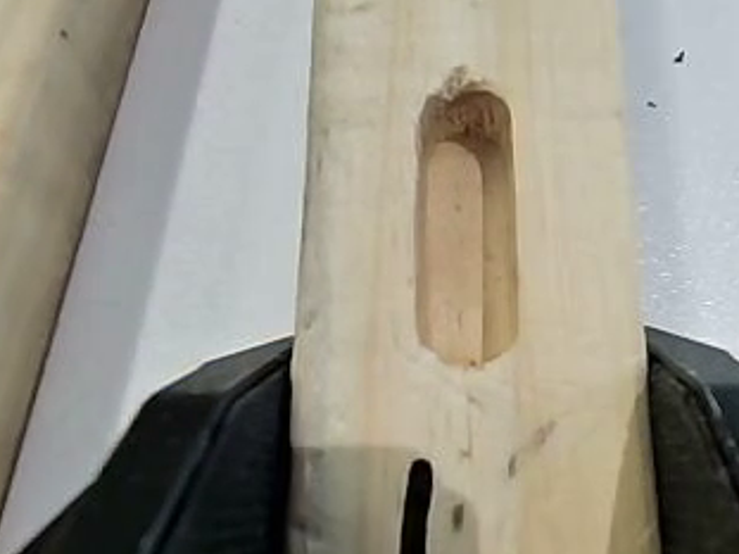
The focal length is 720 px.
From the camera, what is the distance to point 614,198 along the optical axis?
8.7 cm

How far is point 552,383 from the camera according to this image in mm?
79

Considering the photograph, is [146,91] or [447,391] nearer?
[447,391]

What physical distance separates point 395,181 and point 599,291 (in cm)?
2.9

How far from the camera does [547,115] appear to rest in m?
0.092

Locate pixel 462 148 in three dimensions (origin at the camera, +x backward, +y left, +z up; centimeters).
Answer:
(-9.7, -1.3, 1.7)

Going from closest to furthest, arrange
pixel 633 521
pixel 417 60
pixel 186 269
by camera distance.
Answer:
pixel 633 521 < pixel 417 60 < pixel 186 269

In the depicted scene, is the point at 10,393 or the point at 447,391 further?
the point at 10,393

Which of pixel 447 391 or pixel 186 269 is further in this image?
pixel 186 269

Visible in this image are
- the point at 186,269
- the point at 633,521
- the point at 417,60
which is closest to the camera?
the point at 633,521

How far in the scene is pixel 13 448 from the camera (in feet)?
0.380

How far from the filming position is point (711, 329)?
105mm

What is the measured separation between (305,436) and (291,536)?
1.1 centimetres

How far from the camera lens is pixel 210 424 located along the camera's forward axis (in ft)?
0.224

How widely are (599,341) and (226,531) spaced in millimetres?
45

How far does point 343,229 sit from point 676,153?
0.205ft

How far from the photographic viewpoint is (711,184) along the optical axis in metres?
0.113

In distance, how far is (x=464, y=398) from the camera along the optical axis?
0.262 ft

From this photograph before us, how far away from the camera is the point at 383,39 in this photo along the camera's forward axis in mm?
99

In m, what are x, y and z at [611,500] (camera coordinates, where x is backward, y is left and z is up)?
(-0.075, -0.026, -0.024)

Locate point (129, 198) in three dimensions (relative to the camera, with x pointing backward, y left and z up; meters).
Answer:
(-0.135, 0.042, 0.014)

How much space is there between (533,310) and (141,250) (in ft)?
0.251
